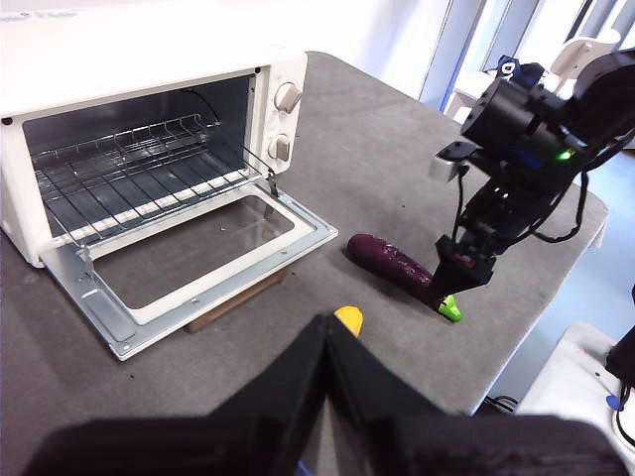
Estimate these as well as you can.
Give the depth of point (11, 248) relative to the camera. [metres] 0.512 m
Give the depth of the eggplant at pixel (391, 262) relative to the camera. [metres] 0.569 m
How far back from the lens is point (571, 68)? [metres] 1.690 m
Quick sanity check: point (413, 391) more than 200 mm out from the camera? no
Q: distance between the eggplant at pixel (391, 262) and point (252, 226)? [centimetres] 19.6 cm
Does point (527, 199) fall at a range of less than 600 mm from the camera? yes
